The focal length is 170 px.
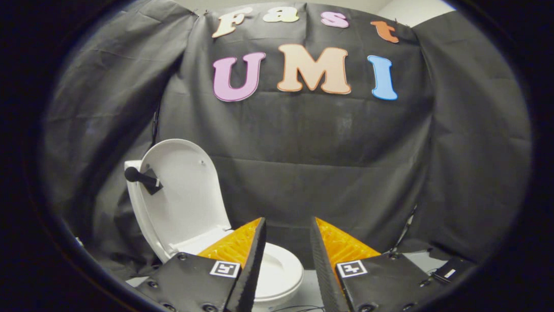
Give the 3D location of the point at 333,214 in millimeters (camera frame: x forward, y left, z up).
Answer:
(771, -286, -345)

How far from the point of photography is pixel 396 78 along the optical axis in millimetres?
608

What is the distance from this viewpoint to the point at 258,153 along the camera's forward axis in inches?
30.13

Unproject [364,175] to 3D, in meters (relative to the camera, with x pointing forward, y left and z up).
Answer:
(0.735, -0.428, -0.112)

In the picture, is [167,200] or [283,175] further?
[283,175]

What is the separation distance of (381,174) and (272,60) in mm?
832

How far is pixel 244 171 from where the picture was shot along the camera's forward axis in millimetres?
782

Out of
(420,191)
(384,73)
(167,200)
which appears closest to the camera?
(167,200)

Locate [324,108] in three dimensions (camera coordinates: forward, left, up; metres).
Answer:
(0.683, -0.207, 0.241)

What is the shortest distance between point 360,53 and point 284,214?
1.024 m

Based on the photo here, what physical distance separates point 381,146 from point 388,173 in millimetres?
172

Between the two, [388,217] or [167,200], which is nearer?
[167,200]

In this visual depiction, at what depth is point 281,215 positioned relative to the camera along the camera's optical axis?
799 millimetres

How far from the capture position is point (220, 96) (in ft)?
2.416

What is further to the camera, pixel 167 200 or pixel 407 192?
pixel 407 192

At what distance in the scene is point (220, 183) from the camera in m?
0.808

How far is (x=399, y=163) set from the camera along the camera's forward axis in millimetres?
703

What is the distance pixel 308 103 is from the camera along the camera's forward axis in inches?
27.06

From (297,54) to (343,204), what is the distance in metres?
0.866

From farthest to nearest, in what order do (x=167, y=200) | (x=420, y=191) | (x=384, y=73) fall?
(x=420, y=191), (x=384, y=73), (x=167, y=200)

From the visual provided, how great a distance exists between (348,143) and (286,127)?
29.7 cm

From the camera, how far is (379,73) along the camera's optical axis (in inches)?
24.10

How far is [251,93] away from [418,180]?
105.9cm
